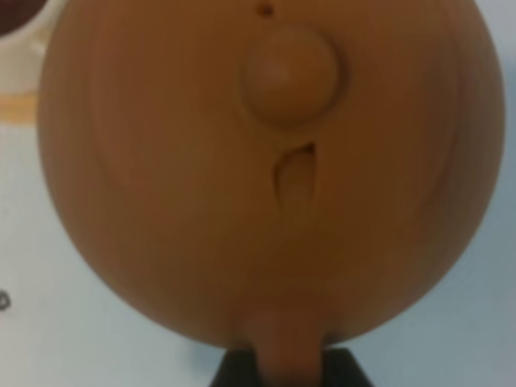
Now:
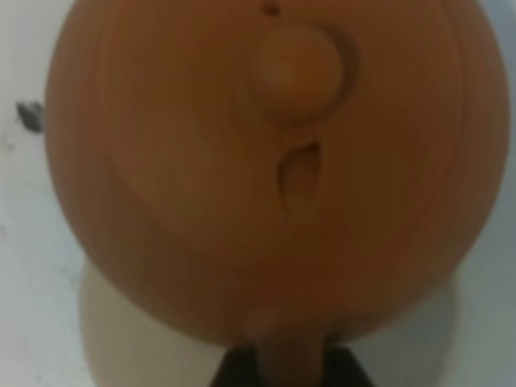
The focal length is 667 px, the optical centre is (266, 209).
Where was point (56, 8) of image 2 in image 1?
out of view
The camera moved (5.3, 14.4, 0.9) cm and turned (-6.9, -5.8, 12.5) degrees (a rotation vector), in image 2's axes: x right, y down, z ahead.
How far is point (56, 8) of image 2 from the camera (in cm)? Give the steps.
In image 1: out of view, so can't triangulate
Depth ≈ 21.5 cm
